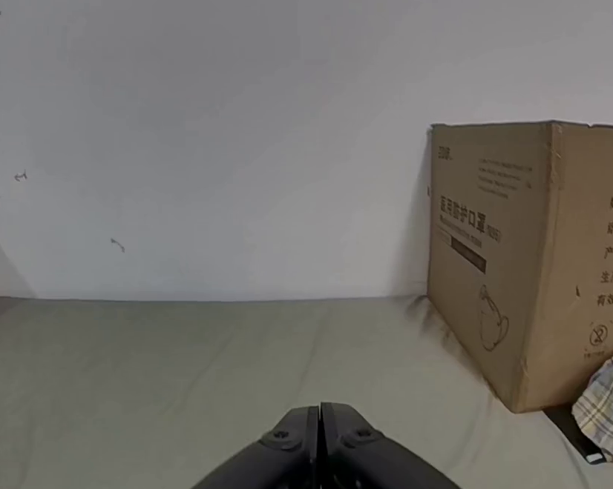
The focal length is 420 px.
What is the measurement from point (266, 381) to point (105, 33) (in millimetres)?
1041

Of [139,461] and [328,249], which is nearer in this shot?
[139,461]

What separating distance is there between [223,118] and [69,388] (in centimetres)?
77.9

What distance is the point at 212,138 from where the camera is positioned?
3.689ft

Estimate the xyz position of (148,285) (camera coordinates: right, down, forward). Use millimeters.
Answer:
(-483, 127, 1229)

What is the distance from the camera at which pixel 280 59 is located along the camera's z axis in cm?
107.3

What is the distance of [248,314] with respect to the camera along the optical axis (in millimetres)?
1114

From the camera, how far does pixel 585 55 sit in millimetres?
1044

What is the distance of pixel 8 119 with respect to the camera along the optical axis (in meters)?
1.092

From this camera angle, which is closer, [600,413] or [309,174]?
[600,413]

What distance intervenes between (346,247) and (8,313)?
41.78 inches

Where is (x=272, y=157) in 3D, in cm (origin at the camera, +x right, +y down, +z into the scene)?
(-9.4, -23.9, 114.0)

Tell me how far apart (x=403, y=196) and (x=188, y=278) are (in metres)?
0.672

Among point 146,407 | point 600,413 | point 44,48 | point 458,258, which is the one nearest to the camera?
point 600,413

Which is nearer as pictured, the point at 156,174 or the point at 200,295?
the point at 156,174

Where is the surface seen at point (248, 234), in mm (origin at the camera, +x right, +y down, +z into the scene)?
(-164, -28, 1193)

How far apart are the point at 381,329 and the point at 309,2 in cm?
89.2

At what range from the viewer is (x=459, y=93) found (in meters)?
1.091

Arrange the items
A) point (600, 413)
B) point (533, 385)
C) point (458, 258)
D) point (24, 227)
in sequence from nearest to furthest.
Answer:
point (600, 413)
point (533, 385)
point (458, 258)
point (24, 227)

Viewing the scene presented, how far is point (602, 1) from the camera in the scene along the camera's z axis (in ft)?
3.257

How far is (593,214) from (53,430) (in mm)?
963

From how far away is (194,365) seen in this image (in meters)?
0.858

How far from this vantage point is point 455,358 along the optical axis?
0.861 meters
